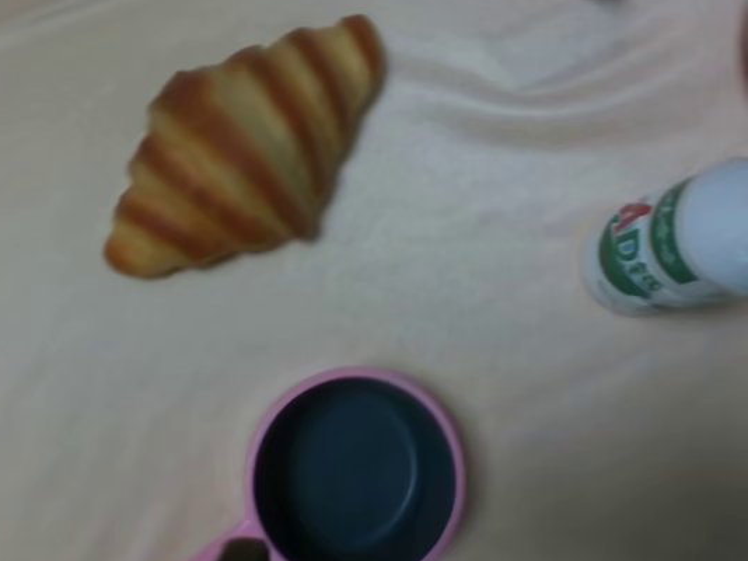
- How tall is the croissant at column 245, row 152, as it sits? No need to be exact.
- 50 millimetres
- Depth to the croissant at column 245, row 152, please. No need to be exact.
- 328 millimetres
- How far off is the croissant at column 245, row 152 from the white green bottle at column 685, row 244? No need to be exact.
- 166 millimetres
